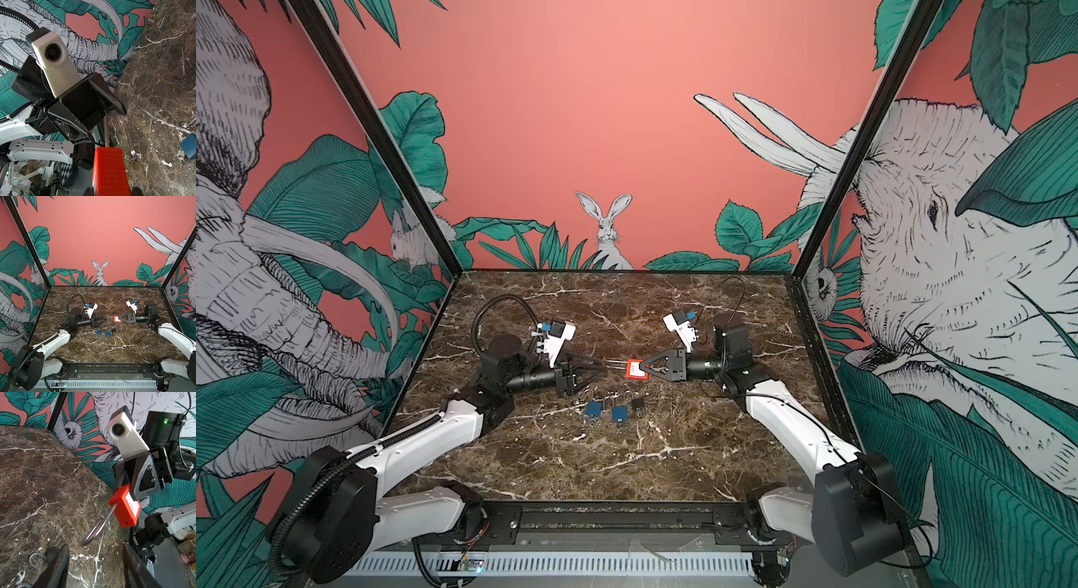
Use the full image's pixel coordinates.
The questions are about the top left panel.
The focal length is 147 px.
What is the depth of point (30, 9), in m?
0.56
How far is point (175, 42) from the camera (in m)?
0.43
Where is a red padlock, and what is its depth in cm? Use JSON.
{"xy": [112, 186], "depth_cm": 8.5}
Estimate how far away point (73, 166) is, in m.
0.81
